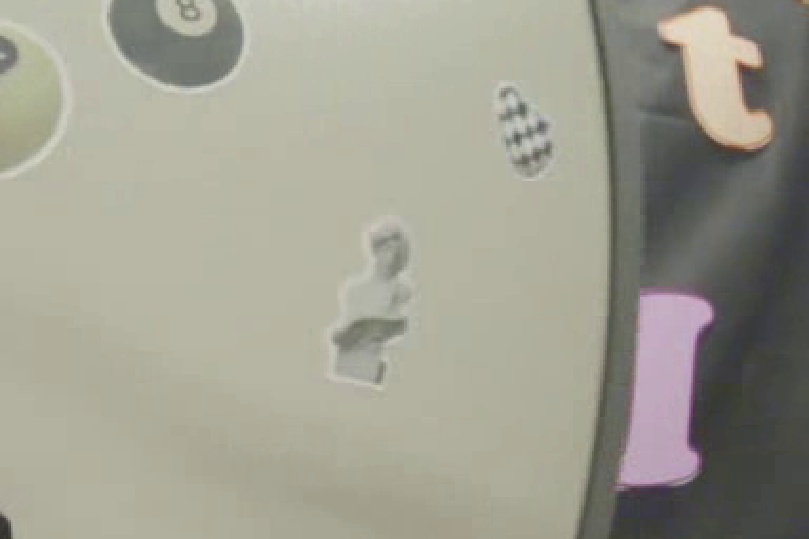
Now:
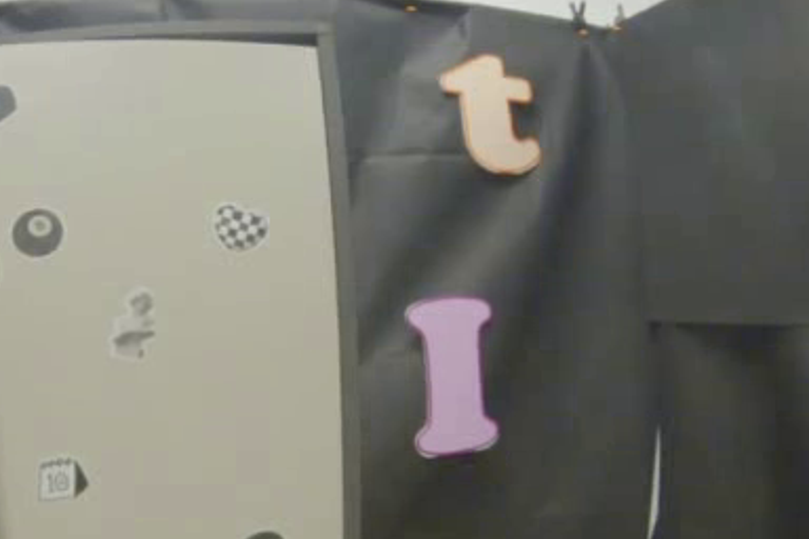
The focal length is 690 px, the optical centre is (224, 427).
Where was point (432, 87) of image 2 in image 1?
[651, 35]
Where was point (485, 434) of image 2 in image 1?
[686, 467]
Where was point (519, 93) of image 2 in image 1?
[748, 57]
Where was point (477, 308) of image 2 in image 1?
[699, 309]
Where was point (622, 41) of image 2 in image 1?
out of view
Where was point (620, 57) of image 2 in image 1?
out of view
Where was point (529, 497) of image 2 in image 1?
out of view
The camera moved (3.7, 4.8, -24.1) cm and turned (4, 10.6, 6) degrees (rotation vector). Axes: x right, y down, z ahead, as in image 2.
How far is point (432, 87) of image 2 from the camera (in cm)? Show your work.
Match in image 1: (651, 35)
Lens distortion: too large to triangulate
Estimated depth ≈ 110.8 cm
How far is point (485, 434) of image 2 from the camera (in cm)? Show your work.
Match in image 1: (686, 467)
Lens distortion: too large to triangulate
Estimated depth ≈ 118.2 cm
